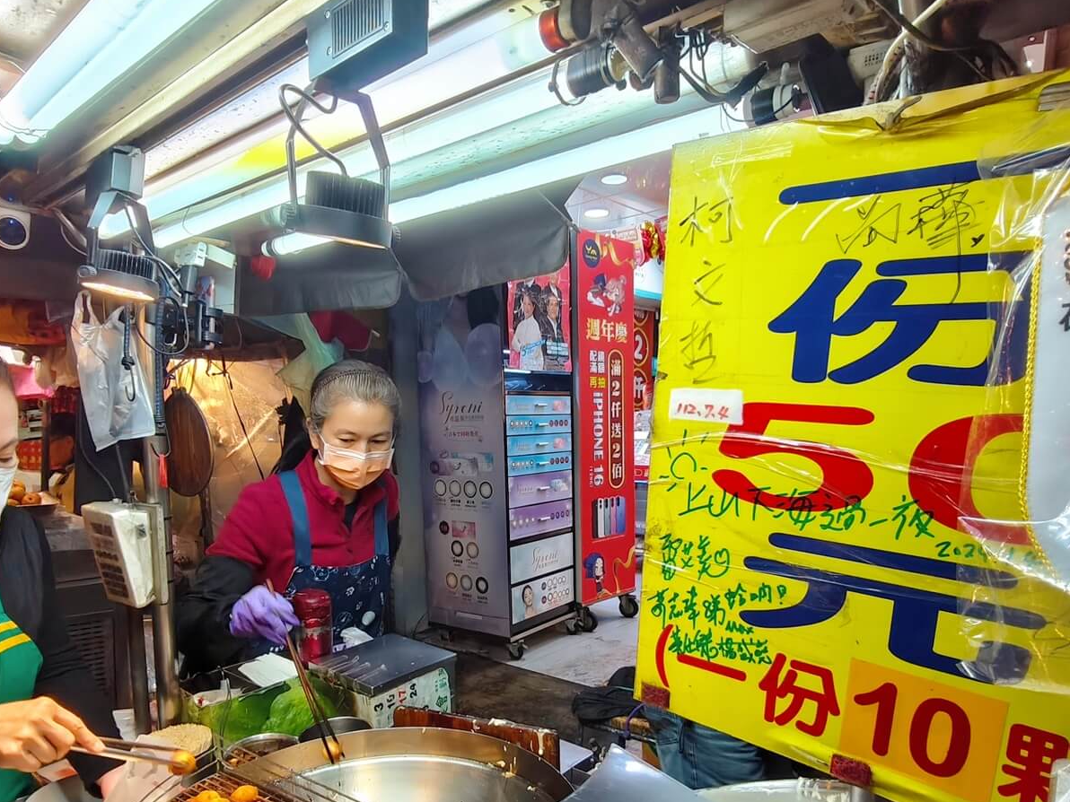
(1) Where along the depth axis is the metal skewer at <311, 698>, counting from the camera?
Solution: It's 132.1 cm away.
(2) Where along the depth axis is the spot at <920, 155>, counting from the camera?
Solution: It's 80.4 cm away.
(3) Where along the depth axis is the stainless steel bowl at <433, 778>, counting from the camera?
Solution: It's 125.9 cm away.
(4) Where along the depth axis is the spot at <348, 18>, counting from the camera?
Solution: It's 129.9 cm away.
(5) Where along the depth axis is the spot at <780, 430>, counting from the camera?
Solution: It's 86.6 cm away.
(6) Where along the depth axis is the spot at <719, 214>, counting from the camera?
Solution: It's 90.0 cm away.
